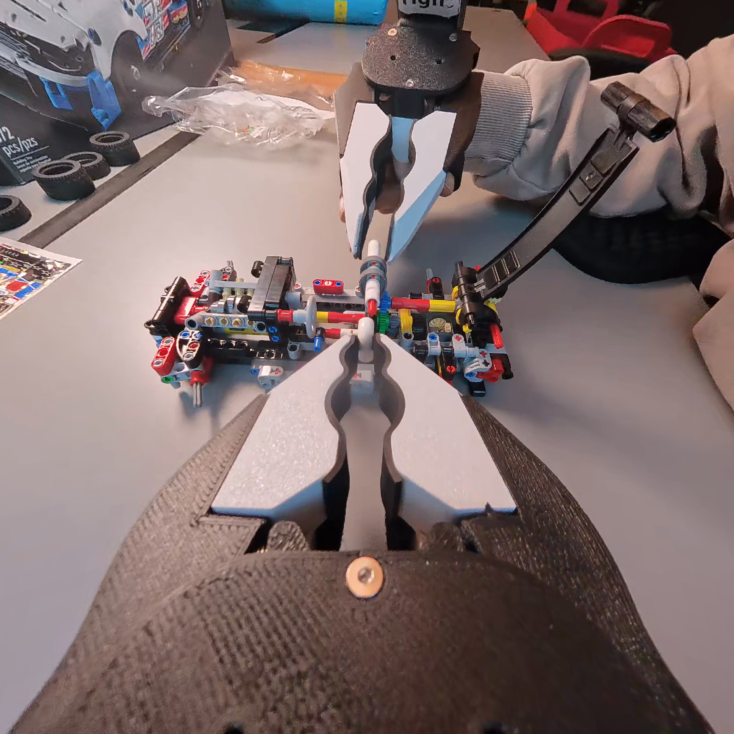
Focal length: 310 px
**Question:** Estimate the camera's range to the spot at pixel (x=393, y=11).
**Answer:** 904 millimeters

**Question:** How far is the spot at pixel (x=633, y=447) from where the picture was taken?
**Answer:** 188 millimeters

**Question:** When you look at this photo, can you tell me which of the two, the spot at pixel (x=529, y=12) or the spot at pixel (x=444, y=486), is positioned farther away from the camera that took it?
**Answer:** the spot at pixel (x=529, y=12)

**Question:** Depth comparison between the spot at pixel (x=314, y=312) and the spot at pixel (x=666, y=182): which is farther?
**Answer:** the spot at pixel (x=666, y=182)

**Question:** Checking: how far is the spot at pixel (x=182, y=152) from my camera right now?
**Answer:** 396 millimeters

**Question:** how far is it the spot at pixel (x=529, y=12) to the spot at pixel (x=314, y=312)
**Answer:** 4767 millimeters

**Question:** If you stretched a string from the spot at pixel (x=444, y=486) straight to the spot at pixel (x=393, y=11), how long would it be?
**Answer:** 1359 millimeters

